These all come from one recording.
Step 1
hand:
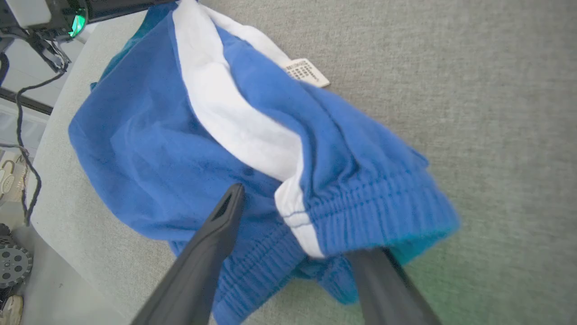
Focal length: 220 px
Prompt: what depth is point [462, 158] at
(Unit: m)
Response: 0.093

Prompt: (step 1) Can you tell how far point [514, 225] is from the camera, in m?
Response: 0.082

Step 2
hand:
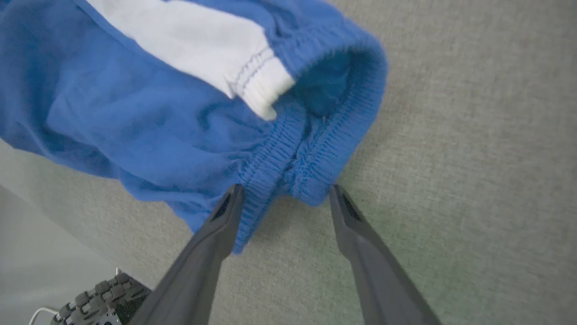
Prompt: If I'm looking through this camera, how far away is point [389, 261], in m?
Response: 0.066

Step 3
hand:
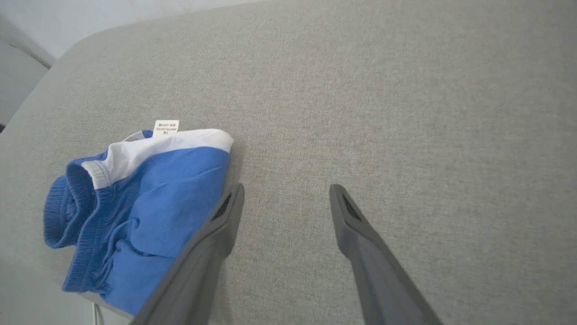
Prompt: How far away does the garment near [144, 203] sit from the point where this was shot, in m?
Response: 0.185

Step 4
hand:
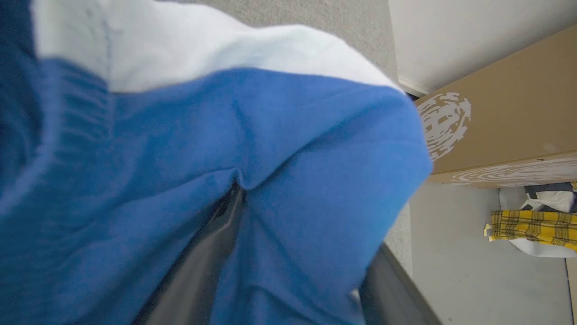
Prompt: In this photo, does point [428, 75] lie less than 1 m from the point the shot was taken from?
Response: Yes

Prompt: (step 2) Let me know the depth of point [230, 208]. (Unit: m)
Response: 0.089

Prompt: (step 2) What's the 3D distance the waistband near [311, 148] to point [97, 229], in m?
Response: 0.188

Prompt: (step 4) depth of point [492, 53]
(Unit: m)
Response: 0.556

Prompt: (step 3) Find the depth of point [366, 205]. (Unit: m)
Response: 0.181

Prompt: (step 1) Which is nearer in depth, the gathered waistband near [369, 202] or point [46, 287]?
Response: gathered waistband near [369, 202]

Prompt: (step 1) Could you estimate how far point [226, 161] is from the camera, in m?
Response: 0.121

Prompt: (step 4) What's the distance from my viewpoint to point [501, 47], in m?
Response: 0.527

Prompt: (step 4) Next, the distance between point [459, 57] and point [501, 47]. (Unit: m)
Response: 0.092

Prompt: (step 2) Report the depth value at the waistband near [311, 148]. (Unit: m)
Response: 0.109

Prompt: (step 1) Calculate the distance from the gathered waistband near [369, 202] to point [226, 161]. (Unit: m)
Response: 0.079

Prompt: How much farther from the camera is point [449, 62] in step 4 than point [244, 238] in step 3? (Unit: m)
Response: 0.401

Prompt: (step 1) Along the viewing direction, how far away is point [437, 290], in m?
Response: 0.089

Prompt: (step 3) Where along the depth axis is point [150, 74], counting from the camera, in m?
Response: 0.320

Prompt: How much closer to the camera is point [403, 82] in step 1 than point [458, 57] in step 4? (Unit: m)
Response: 0.466

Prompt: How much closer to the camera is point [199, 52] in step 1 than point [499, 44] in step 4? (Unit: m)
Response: 0.365

